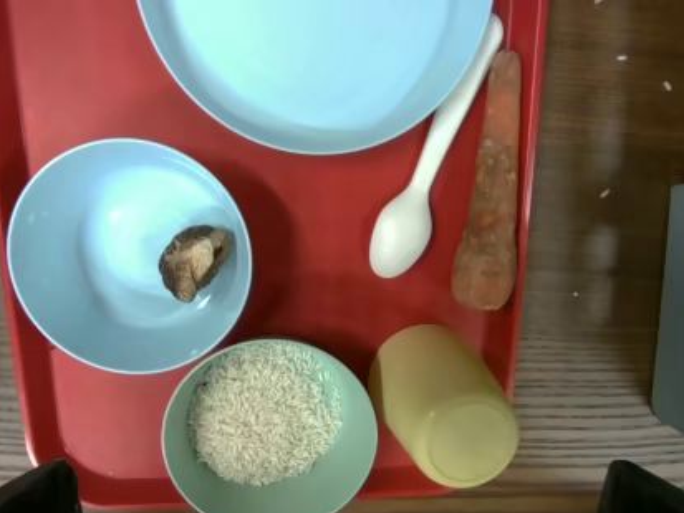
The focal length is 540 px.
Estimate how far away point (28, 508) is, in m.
0.08
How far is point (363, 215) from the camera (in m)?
0.32
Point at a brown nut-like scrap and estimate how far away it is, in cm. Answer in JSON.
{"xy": [197, 254], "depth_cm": 28.2}
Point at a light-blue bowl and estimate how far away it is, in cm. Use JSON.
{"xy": [123, 191], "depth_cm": 30.2}
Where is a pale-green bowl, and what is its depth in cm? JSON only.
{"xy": [279, 507], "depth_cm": 32.6}
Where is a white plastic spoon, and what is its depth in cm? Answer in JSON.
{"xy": [403, 224], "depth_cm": 31.5}
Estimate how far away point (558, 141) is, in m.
0.33
